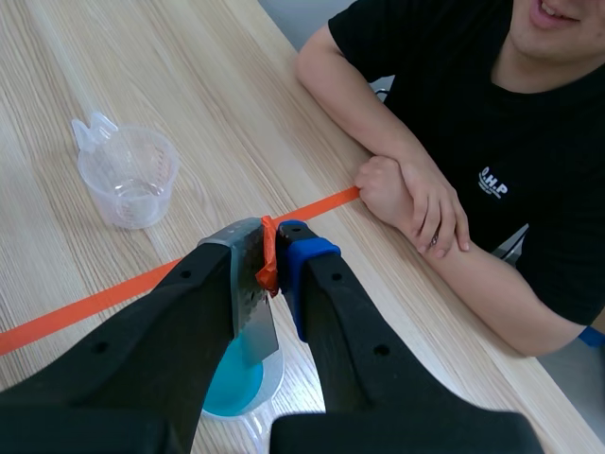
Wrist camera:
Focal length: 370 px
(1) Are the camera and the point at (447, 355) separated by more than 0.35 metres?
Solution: yes
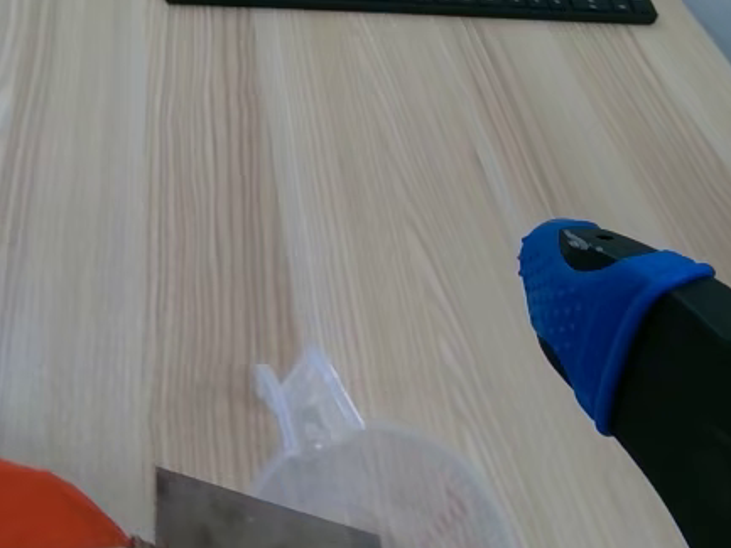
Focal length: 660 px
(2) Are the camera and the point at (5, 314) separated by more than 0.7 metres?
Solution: no
